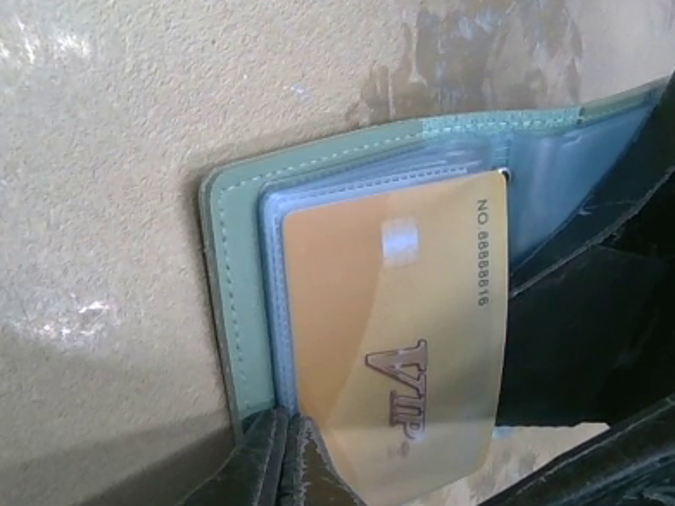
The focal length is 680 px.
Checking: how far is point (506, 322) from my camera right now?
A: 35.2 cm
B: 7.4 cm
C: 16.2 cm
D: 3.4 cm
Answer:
C
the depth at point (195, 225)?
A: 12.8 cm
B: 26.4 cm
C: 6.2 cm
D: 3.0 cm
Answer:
A
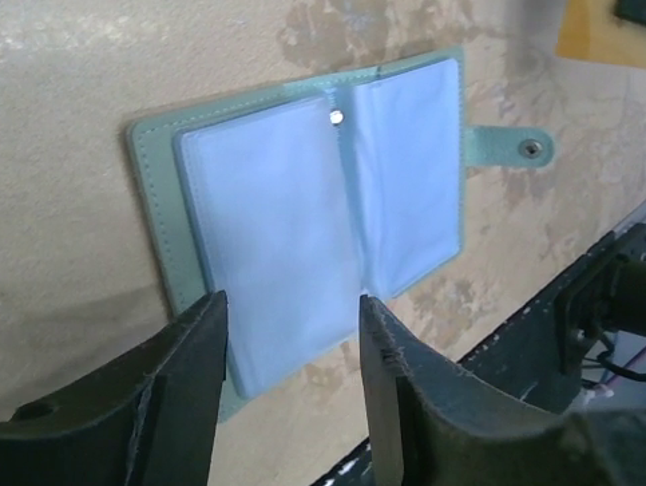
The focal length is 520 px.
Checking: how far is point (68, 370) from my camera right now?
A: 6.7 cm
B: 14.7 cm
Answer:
B
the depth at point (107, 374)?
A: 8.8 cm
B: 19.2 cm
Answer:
A
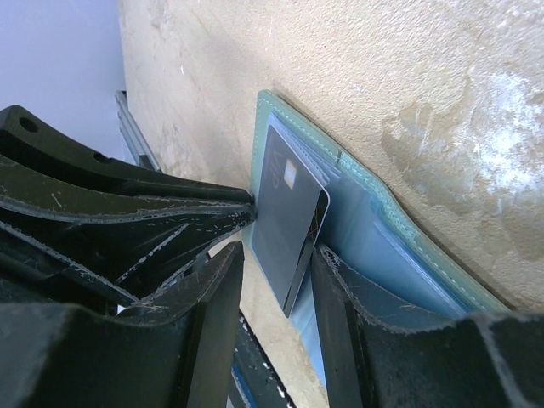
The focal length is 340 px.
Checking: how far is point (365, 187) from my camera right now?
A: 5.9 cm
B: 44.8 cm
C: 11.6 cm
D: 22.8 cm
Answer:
C
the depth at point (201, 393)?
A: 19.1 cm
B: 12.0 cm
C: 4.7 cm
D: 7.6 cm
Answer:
D
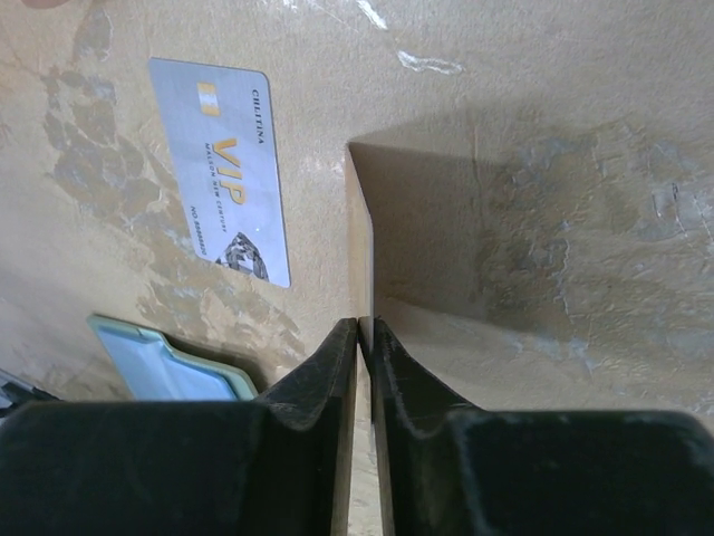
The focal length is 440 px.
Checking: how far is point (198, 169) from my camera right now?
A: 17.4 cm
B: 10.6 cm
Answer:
A
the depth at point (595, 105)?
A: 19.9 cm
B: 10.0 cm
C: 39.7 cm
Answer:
B
